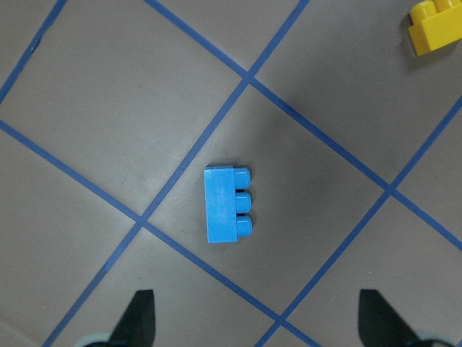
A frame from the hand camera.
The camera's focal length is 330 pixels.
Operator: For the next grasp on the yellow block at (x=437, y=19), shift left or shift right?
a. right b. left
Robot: a
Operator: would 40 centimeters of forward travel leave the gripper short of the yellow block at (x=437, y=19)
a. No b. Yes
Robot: a
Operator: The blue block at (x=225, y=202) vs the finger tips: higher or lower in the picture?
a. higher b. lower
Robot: a
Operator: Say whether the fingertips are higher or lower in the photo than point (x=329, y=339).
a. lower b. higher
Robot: b
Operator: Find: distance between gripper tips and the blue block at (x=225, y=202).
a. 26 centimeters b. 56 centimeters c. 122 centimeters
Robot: a
